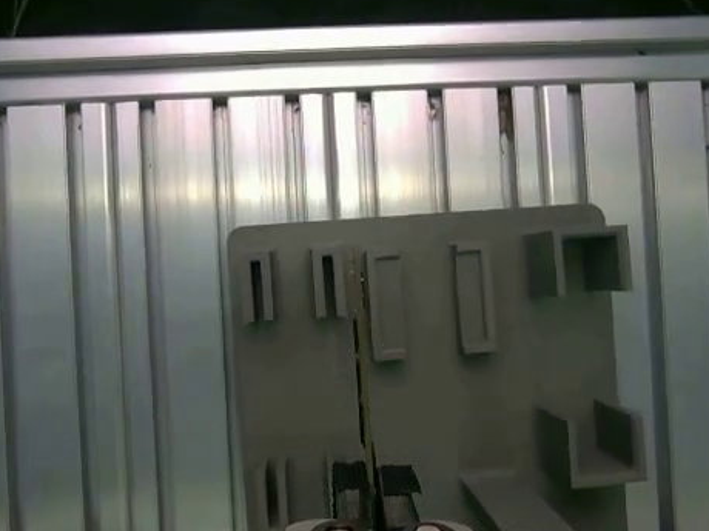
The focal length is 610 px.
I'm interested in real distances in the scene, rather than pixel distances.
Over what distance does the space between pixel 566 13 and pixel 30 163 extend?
44.04 inches

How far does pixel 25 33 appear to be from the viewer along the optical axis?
3.588 feet

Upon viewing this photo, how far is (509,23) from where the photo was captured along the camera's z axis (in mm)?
343

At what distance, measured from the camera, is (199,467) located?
32.7cm

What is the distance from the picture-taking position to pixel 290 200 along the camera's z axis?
33.5 centimetres

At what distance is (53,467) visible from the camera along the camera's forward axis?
32.1cm

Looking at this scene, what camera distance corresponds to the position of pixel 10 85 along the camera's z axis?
1.050 ft

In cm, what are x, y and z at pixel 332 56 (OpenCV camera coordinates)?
(-1.3, -11.6, 33.7)

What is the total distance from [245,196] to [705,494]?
1.006 feet

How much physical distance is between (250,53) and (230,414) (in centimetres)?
19.7

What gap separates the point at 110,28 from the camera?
110.4 cm

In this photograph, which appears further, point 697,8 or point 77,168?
point 697,8

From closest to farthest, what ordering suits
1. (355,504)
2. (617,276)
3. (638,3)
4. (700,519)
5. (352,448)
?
(355,504)
(617,276)
(352,448)
(700,519)
(638,3)

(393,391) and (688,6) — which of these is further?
(688,6)

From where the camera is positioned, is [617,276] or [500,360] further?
[500,360]

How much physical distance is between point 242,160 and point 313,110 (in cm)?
4.8

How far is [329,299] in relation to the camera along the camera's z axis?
31.4cm

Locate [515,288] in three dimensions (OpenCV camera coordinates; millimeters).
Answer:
(87, 12, 333)

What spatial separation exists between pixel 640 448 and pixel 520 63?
0.212m

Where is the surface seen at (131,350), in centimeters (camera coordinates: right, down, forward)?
(-12.0, 4.6, 32.6)

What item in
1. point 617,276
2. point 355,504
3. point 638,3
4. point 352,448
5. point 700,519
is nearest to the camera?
point 355,504

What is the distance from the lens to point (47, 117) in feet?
1.060

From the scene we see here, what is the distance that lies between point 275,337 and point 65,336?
11.3cm
